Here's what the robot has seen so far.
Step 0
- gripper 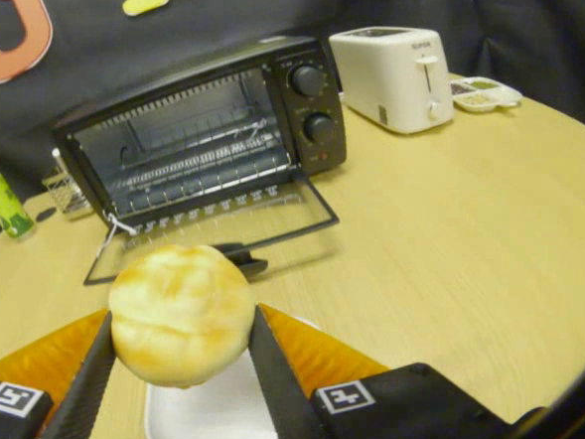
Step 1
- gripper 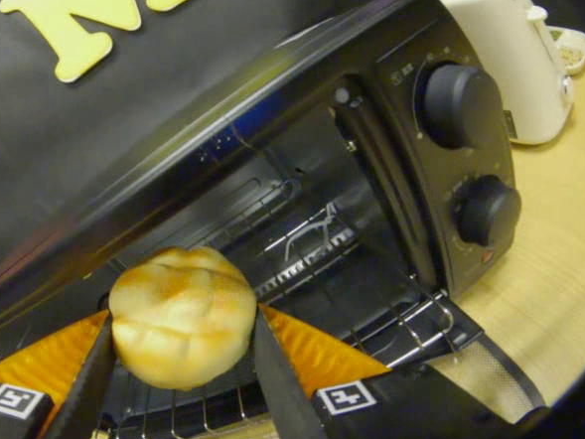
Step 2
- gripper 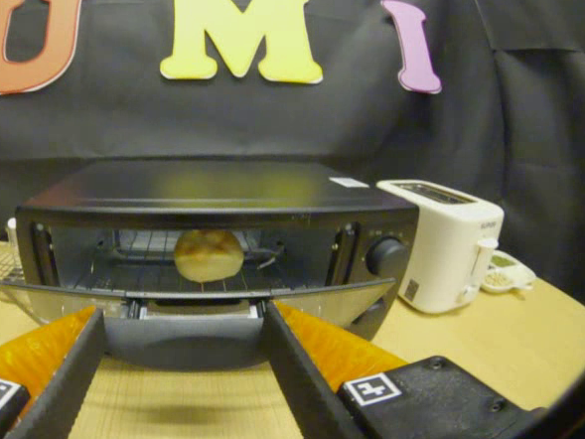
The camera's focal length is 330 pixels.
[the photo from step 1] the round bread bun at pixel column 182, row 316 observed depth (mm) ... 113
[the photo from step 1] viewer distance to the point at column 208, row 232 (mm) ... 317
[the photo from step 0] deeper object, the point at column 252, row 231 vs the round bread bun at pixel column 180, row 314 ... point at column 252, row 231
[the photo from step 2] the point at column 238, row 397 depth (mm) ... 245
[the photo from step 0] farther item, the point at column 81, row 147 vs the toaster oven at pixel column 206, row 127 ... toaster oven at pixel column 206, row 127
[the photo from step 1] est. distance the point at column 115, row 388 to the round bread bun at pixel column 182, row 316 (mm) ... 161
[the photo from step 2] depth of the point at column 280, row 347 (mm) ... 126
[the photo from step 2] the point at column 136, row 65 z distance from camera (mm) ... 503
